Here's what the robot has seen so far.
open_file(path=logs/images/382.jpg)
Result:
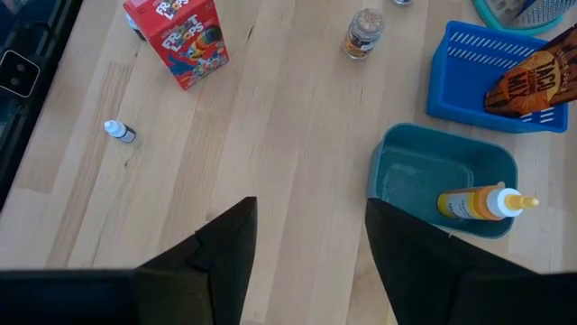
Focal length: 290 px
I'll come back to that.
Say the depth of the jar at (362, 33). 350 millimeters
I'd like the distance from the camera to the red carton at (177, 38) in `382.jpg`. 287 millimeters
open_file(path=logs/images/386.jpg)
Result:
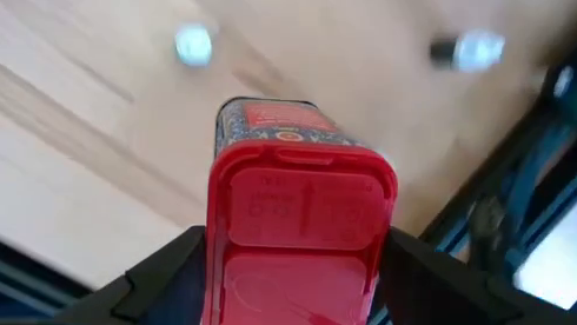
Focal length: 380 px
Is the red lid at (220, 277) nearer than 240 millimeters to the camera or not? yes
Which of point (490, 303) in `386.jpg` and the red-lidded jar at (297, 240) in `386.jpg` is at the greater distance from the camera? the red-lidded jar at (297, 240) in `386.jpg`
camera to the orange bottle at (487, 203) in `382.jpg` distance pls 285 millimeters
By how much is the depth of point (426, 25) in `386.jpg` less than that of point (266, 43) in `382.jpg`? 139 millimeters
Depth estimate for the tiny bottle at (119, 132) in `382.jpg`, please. 333 millimeters
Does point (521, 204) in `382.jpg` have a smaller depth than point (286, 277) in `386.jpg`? no
